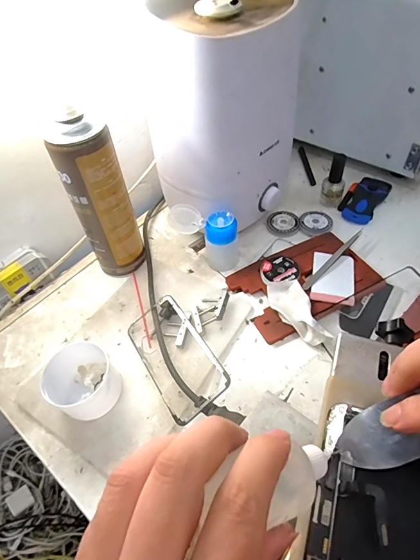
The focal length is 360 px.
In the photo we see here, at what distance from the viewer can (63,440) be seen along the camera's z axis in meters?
0.359

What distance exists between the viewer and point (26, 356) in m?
0.425

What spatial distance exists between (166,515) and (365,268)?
410 mm

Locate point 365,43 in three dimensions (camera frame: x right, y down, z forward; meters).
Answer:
(0.205, -0.311, 0.477)

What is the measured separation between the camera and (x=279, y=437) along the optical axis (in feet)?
0.517

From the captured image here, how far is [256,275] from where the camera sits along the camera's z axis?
46.2cm

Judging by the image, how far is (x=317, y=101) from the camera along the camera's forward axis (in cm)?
56.2

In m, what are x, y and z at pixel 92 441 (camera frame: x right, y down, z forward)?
(-0.116, 0.159, 0.355)

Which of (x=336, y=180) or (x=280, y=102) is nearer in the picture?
(x=280, y=102)

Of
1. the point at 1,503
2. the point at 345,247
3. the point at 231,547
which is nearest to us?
the point at 231,547

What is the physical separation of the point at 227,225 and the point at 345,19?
31.5 centimetres

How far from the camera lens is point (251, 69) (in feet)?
1.197

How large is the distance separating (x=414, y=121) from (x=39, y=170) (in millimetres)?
491

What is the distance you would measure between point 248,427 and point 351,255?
0.957 ft

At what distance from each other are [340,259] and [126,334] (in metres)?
0.289

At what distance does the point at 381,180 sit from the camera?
573 millimetres

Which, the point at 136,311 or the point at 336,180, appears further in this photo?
the point at 336,180

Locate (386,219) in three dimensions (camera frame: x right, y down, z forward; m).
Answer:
(0.257, -0.087, 0.526)

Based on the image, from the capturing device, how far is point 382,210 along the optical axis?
0.537m

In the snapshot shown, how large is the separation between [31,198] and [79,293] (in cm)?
13.2

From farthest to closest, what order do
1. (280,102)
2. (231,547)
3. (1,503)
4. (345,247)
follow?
(1,503), (345,247), (280,102), (231,547)

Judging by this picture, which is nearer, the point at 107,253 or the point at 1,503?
the point at 107,253

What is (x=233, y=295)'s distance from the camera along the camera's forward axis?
45.6cm
